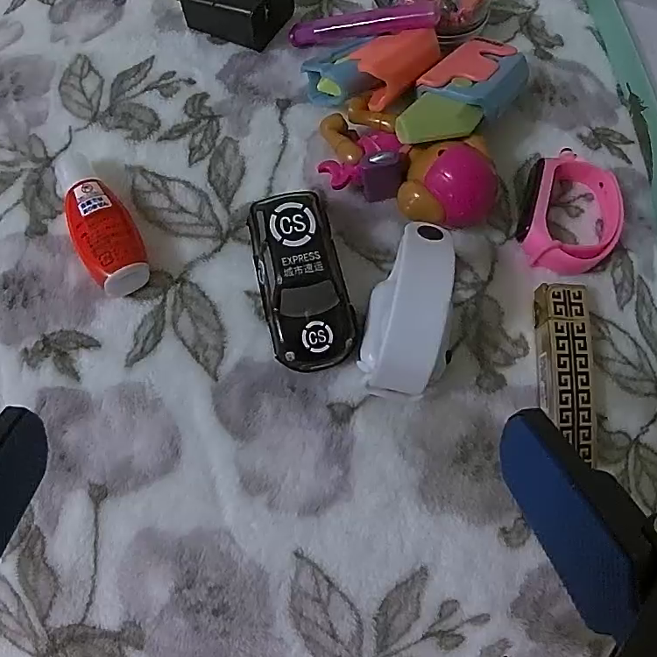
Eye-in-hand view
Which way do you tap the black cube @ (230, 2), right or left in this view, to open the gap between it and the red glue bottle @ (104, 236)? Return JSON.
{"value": "right"}

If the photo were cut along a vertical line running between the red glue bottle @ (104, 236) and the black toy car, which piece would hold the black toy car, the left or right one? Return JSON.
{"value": "right"}

